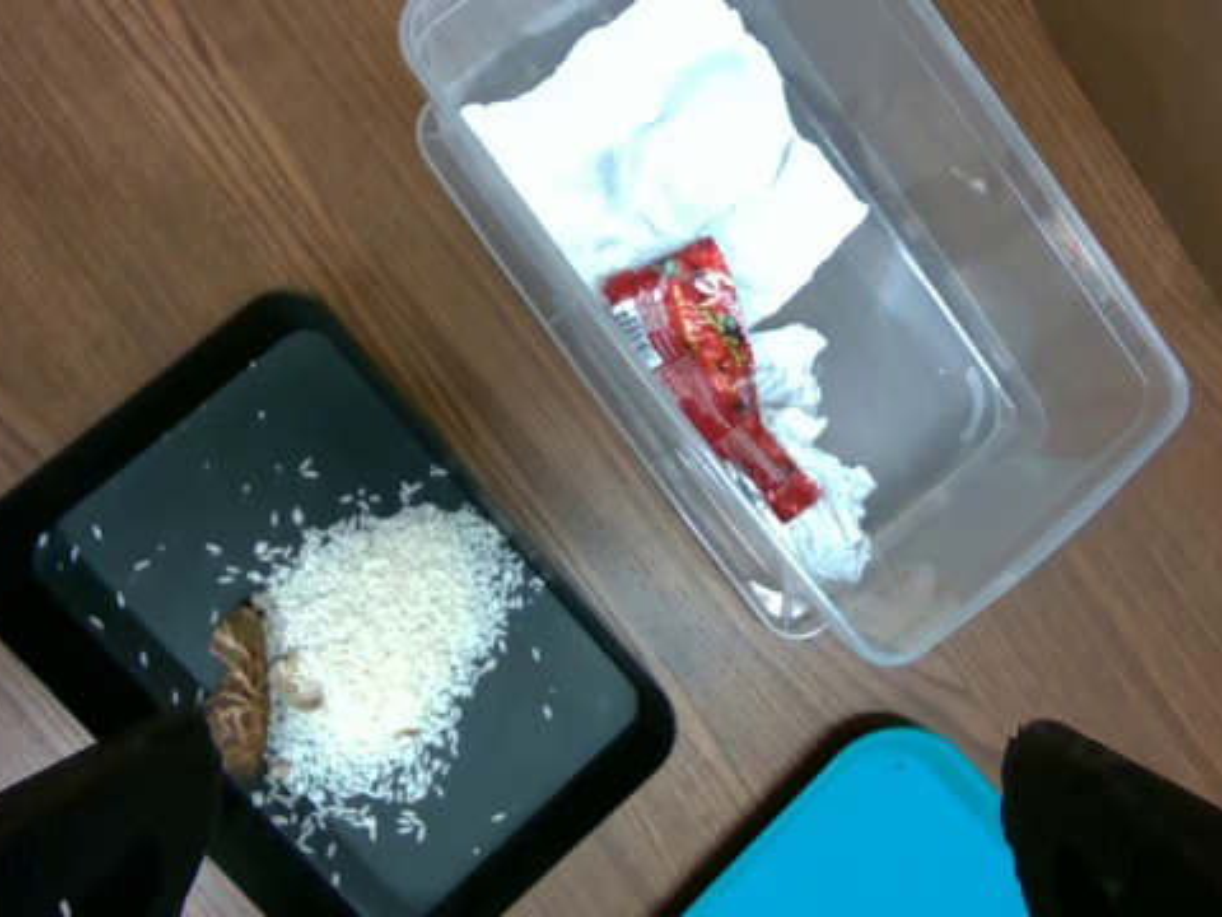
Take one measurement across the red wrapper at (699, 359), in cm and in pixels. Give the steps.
Physical size: about 11.2 cm
Edge pixels: (658, 263), (754, 488)
Apparent size = sqrt((754 - 658)^2 + (488 - 263)^2) = 245 px
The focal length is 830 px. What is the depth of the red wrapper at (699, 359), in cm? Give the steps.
Distance from the camera = focal length * physical size / apparent size = 830 * 11.2 / 245 = 37.9 cm
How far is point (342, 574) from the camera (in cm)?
38.6
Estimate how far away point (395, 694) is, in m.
0.388
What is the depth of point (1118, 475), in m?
0.335
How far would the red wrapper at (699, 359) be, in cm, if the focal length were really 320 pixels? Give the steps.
Distance from the camera = focal length * physical size / apparent size = 320 * 11.2 / 245 = 14.6 cm
